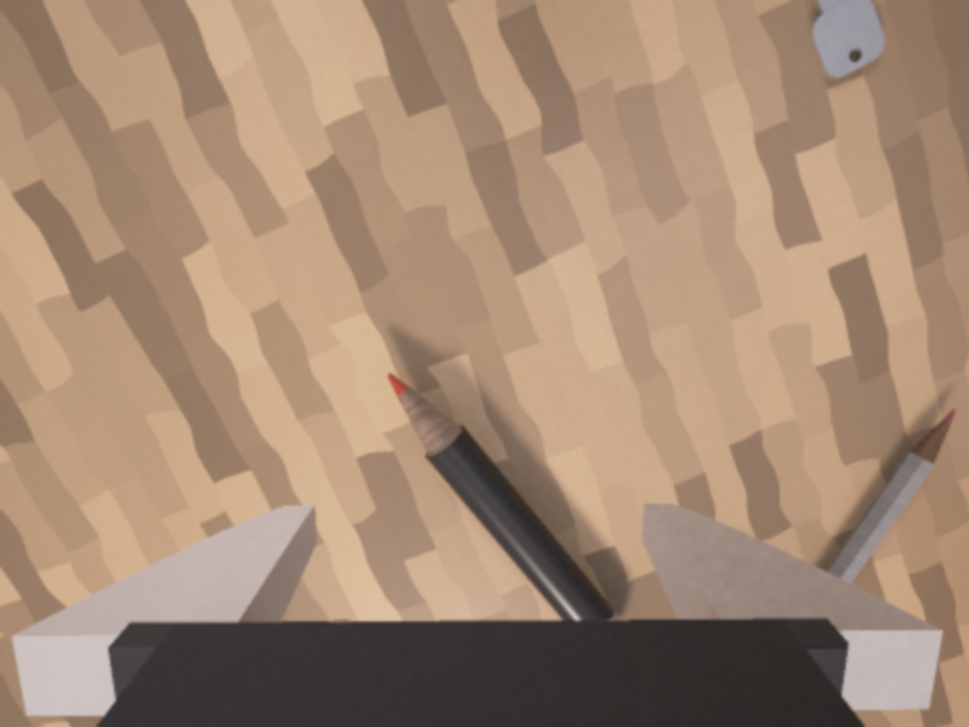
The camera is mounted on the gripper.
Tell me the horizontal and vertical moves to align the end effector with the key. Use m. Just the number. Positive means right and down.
[+0.111, -0.114]
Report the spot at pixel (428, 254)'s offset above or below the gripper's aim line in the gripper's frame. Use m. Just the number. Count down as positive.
-0.049
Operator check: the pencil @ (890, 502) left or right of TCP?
right
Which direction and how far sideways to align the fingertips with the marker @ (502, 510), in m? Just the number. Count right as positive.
+0.008
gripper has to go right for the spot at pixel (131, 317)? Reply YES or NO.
NO
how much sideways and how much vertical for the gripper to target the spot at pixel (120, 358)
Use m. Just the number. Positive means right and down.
[-0.120, -0.014]
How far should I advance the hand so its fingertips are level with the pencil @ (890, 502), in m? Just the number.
0.088
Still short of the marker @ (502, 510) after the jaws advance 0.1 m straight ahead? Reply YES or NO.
NO
